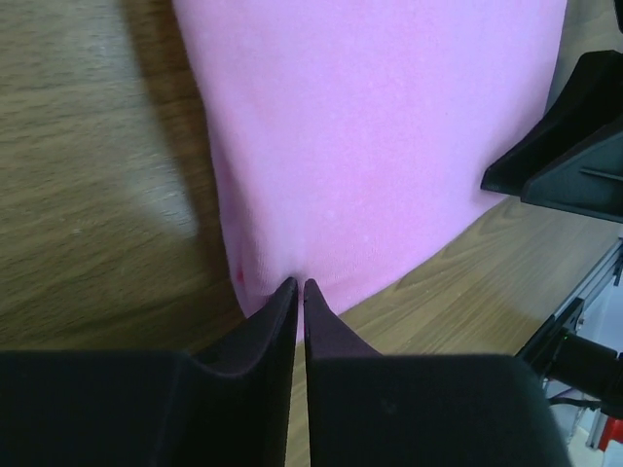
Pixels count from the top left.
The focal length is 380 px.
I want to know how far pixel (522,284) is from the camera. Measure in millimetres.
357 mm
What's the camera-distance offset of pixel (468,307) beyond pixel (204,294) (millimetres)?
155 mm
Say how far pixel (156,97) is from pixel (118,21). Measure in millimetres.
19 mm
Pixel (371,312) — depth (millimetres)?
202 mm
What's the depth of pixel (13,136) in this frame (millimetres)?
87 mm
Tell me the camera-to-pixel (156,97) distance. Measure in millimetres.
104 mm
